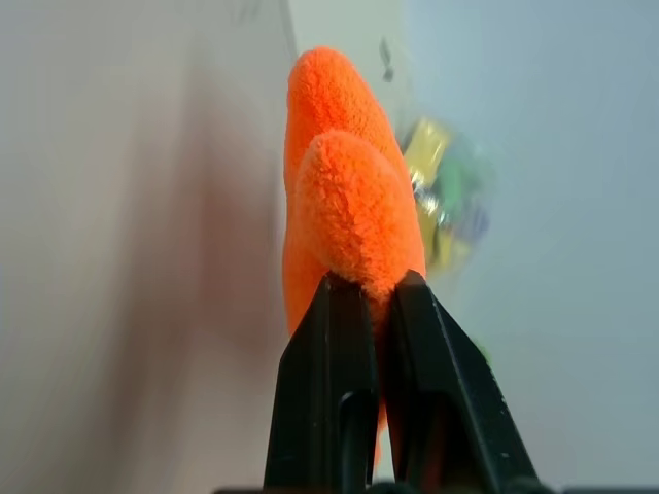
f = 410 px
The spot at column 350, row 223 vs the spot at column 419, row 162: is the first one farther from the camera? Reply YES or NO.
NO
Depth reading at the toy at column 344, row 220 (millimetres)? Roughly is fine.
about 76 mm
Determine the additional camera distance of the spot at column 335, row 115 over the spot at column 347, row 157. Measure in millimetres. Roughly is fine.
about 21 mm
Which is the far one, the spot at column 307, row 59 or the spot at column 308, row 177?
the spot at column 307, row 59
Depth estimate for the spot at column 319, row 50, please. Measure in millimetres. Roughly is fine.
about 114 mm
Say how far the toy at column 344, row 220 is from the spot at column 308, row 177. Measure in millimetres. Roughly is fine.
about 12 mm
